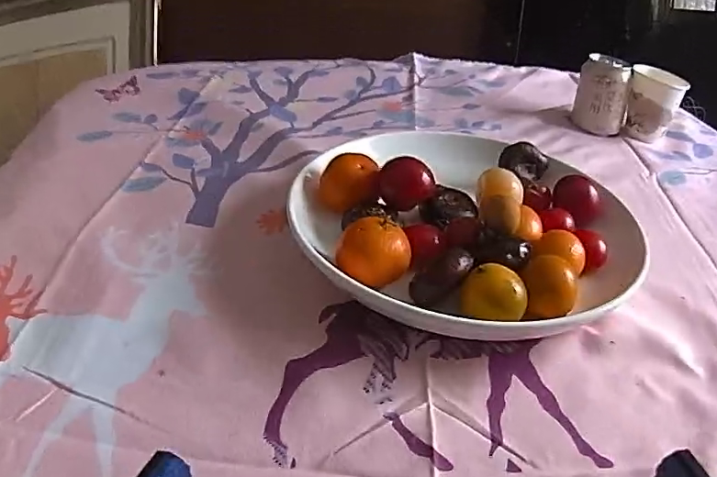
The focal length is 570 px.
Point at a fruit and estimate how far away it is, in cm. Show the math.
Location: (375, 254)
Endpoints: (342, 234), (408, 267)
Size in the image = sqrt((408 - 342)^2 + (267 - 234)^2) = 74 px
Actual size ≈ 4.4 cm
Depth = focal length * actual size / size in the image = 570 * 4.4 / 74 = 33.9 cm
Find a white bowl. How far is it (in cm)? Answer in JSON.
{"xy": [457, 159], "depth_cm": 48.4}
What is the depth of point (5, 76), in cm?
100.1
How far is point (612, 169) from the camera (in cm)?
56.0
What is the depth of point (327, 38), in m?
1.222
